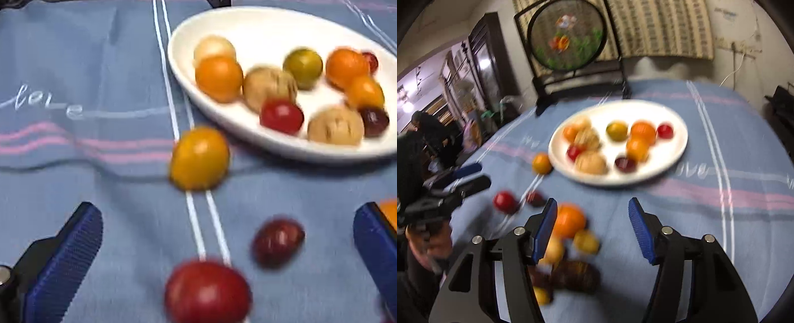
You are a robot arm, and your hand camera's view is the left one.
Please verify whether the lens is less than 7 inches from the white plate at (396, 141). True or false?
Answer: false
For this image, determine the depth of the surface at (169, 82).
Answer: 12.2 inches or so.
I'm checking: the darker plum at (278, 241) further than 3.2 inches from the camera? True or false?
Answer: true
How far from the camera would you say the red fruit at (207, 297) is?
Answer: 5.8 inches from the camera.
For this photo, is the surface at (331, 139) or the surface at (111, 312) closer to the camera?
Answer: The surface at (111, 312) sits closer.
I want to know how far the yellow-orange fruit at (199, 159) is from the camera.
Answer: Around 8.7 inches.
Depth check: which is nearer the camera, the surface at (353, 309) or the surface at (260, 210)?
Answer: Should be the surface at (353, 309).
